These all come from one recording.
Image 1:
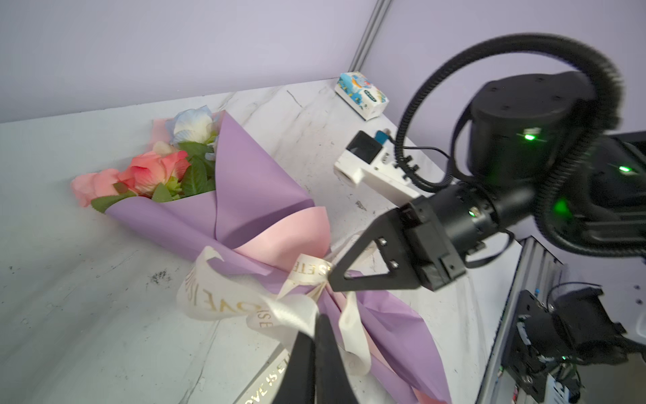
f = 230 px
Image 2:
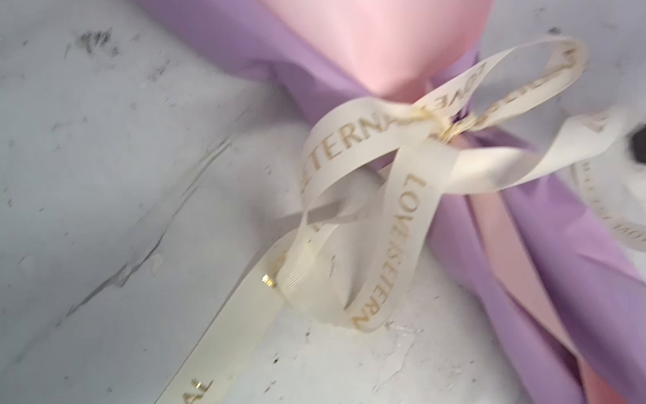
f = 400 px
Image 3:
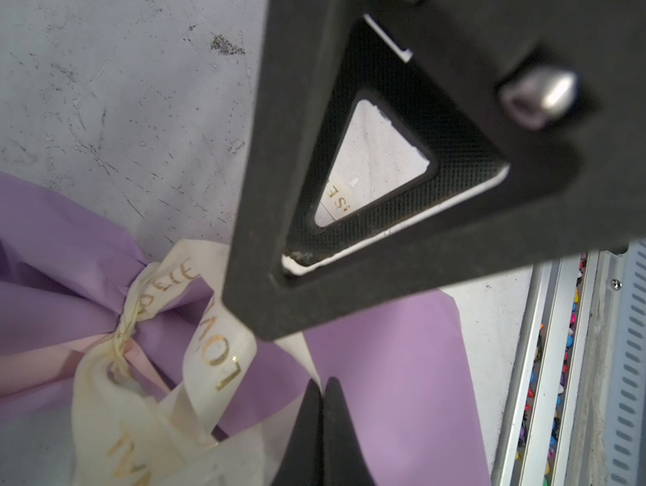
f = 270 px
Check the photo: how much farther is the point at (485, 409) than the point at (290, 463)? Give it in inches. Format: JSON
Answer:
{"result_in": 6.3}
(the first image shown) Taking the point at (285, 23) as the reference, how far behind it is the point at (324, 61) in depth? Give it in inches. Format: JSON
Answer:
{"result_in": 6.9}
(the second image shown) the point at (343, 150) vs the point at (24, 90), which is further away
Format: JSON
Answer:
{"result": "point at (24, 90)"}
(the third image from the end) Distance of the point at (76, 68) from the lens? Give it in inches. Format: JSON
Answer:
{"result_in": 13.8}
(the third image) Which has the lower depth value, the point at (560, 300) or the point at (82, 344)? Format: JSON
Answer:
{"result": "point at (82, 344)"}
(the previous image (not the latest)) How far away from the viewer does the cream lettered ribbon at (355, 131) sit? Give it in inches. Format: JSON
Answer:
{"result_in": 6.9}
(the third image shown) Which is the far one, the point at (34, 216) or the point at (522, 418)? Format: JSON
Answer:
{"result": "point at (522, 418)"}
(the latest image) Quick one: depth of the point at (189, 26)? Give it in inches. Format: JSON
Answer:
{"result_in": 8.8}
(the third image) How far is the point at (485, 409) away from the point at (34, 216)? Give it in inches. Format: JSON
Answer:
{"result_in": 12.0}
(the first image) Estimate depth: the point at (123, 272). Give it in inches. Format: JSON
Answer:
{"result_in": 11.0}
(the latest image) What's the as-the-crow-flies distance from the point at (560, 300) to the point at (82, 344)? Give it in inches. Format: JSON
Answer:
{"result_in": 13.9}
